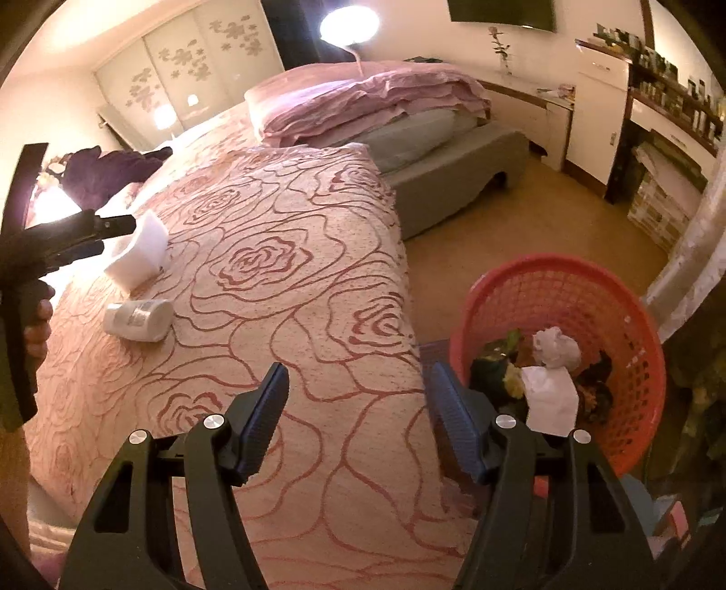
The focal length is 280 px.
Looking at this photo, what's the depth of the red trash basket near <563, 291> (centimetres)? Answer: From where the picture was taken, the red trash basket near <563, 291> is about 22.5 cm away.
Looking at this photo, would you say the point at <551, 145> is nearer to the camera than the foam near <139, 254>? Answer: nope
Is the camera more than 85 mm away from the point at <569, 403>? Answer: yep
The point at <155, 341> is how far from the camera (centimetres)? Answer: Along the camera's viewing axis, the point at <155, 341> is 17.7 cm out.
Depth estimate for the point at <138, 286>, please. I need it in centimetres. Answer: Measured from the camera, the point at <138, 286> is 23.5 cm away.
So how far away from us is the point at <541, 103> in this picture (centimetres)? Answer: The estimated depth of the point at <541, 103> from the camera is 96.9 cm.
